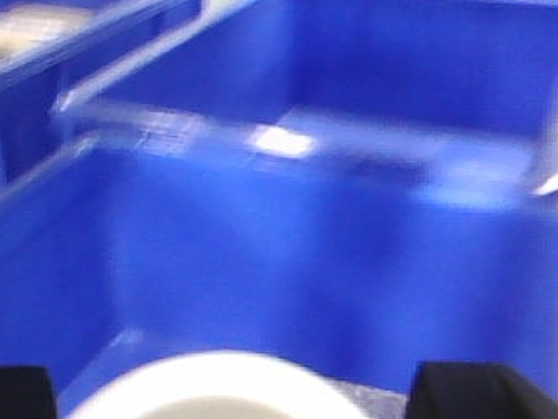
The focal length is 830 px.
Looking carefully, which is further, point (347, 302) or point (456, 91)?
point (456, 91)

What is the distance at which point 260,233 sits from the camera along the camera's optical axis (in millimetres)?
530

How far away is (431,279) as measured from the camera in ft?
1.620

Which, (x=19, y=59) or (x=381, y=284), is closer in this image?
(x=381, y=284)

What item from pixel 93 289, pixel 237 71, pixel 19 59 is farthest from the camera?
pixel 237 71

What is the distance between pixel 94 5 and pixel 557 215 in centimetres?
68.4

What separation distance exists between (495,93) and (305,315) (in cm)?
44.2

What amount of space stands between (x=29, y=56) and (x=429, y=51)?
1.405 ft

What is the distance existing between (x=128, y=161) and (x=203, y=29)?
9.54 inches

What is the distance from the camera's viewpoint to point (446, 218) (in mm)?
483

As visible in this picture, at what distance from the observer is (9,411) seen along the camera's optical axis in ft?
0.335

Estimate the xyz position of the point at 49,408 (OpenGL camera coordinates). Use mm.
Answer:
(-31, -27, -108)

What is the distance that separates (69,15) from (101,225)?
1.600 feet

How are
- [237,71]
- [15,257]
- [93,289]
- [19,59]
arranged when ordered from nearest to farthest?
1. [15,257]
2. [93,289]
3. [19,59]
4. [237,71]

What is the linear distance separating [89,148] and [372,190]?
0.188 m

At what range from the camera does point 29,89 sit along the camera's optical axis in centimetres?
67.6

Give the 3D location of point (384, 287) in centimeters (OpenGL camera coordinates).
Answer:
(6.4, -4.8, -50.6)

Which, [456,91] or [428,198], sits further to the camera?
[456,91]

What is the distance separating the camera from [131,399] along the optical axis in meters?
0.113

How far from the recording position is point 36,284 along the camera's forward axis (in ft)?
1.582

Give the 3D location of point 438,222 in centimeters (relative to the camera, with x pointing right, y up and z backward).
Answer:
(9.3, -0.7, -48.4)

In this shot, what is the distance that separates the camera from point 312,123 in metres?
0.952

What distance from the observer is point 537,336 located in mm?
455
